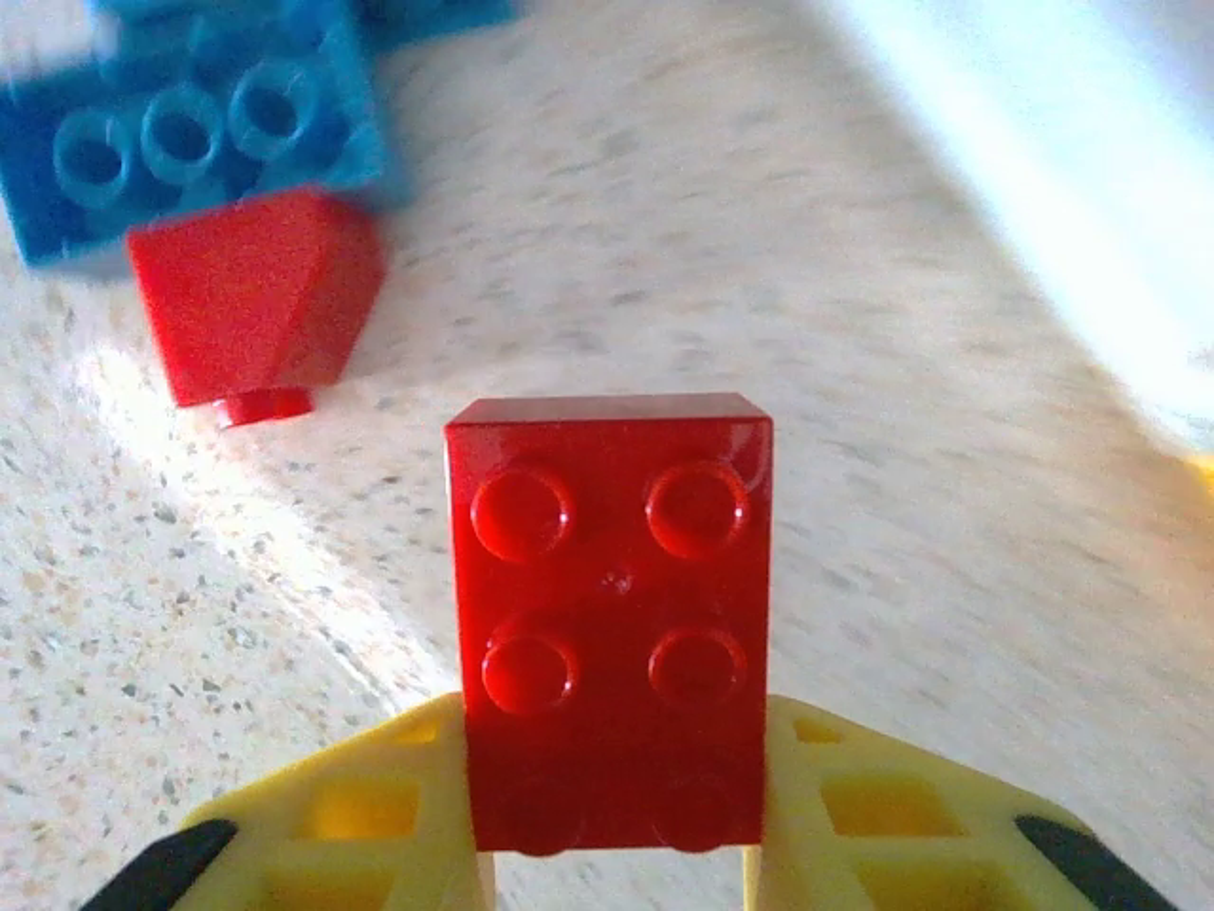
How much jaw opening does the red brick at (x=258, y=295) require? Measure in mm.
41 millimeters

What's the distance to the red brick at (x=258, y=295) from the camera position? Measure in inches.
4.6 inches

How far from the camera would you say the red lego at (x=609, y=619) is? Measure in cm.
7.0 centimeters

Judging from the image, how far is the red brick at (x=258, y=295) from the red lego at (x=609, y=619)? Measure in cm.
8.4 centimeters

